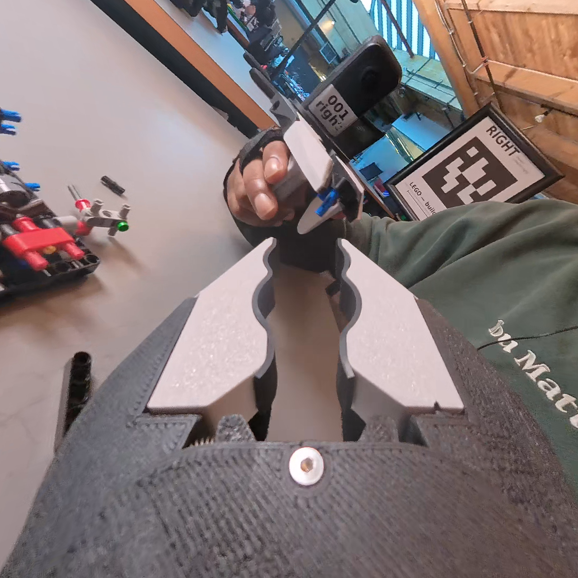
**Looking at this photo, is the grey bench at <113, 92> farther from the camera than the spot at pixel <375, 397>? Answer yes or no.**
yes

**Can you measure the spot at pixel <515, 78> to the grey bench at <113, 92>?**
233.0 inches

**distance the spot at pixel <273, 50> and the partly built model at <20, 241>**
151.8 inches

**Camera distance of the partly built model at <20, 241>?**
5.0 inches

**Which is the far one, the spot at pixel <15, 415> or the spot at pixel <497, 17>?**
the spot at pixel <497, 17>

